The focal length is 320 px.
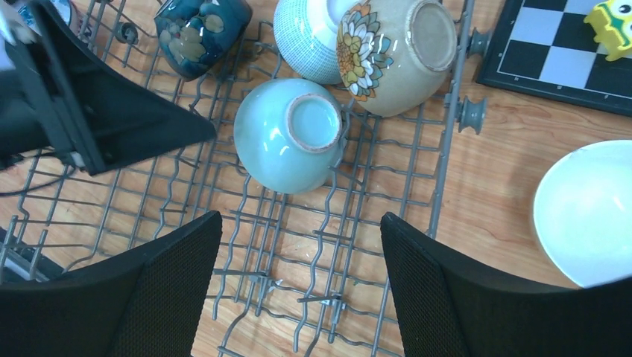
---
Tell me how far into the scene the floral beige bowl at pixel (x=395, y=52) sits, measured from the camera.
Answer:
about 0.254 m
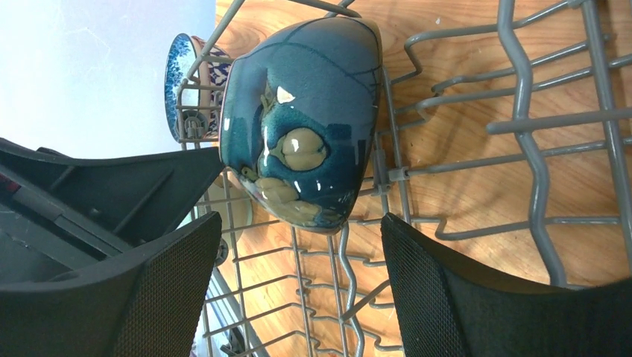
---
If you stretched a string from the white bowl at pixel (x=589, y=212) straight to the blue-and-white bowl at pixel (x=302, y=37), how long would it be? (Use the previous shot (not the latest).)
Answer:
about 0.300 m
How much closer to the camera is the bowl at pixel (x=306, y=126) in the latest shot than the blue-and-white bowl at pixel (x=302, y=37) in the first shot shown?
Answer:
0.177 m
